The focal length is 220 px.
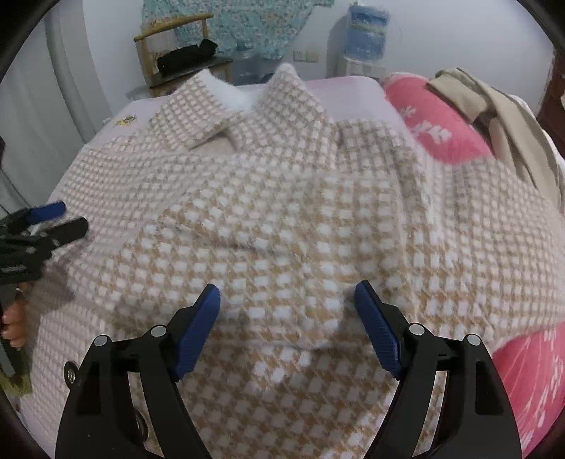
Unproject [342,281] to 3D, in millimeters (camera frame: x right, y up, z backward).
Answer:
(29, -27, -112)

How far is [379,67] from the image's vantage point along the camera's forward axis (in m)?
0.861

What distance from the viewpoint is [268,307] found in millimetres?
109

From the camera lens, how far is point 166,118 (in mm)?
182

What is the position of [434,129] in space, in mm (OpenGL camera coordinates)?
(176, 122, -195)

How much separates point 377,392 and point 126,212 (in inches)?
7.86

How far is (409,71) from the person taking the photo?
878 millimetres

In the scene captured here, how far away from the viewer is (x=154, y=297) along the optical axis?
0.105m

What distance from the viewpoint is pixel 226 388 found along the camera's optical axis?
8.7cm

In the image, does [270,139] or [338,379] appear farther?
[270,139]

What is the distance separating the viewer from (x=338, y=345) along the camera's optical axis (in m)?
0.096

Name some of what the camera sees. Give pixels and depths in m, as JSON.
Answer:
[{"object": "pink blanket", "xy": [438, 131], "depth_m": 0.192}]

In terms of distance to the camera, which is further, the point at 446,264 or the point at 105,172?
the point at 105,172

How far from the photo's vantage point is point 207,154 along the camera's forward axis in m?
0.165

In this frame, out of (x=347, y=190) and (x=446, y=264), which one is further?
(x=347, y=190)

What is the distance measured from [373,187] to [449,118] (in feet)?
0.665

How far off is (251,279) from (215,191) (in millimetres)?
63
